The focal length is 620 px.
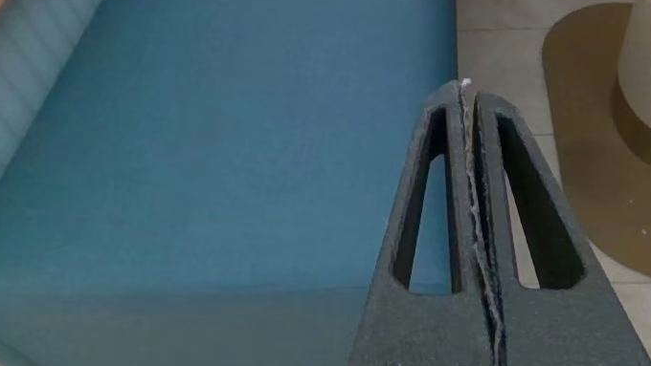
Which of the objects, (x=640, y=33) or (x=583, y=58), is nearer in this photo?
(x=640, y=33)

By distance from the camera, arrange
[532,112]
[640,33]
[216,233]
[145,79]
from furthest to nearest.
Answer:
[532,112] > [640,33] > [145,79] > [216,233]

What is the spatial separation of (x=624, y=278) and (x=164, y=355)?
74.0 centimetres

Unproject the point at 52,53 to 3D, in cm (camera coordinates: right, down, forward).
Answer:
(-34.1, -16.6, 82.2)

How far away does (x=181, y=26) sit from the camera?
0.840 m

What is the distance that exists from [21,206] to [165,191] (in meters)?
0.151

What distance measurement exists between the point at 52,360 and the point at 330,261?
0.396m

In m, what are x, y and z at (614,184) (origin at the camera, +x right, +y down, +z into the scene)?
(0.540, 0.005, 1.121)

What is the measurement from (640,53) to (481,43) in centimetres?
44.1

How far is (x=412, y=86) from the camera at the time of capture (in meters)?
0.704

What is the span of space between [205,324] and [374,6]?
0.439 meters

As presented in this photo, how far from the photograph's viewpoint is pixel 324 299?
599 mm

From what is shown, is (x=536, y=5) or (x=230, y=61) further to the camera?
(x=536, y=5)

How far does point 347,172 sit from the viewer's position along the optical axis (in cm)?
65.7

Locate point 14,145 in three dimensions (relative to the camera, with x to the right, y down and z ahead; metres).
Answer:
(-0.348, -0.045, 0.752)

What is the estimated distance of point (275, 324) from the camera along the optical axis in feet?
2.142

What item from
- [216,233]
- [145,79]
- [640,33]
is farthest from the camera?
[640,33]

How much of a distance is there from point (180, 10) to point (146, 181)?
0.290m

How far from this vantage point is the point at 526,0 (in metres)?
1.452

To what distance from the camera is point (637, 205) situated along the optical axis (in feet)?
3.564

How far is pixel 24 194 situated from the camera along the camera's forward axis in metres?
0.703

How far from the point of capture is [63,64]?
32.96 inches

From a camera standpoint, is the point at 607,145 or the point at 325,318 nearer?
the point at 325,318
